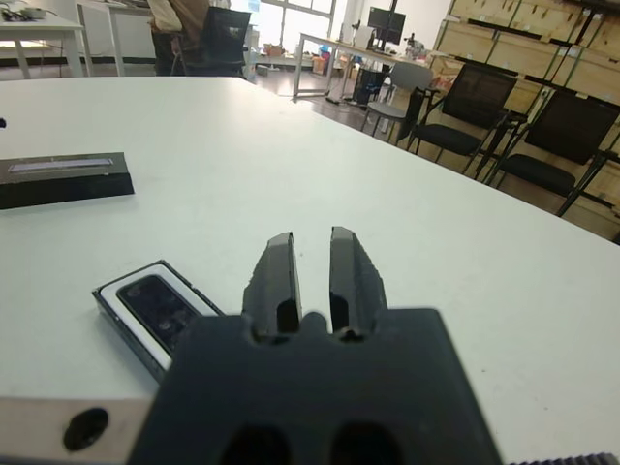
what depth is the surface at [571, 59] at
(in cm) 191.7
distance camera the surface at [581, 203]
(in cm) 210.1
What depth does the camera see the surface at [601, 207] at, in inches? 79.9
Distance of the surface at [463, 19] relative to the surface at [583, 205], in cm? 182.8
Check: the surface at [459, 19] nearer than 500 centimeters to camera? yep
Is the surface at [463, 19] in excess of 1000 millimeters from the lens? yep
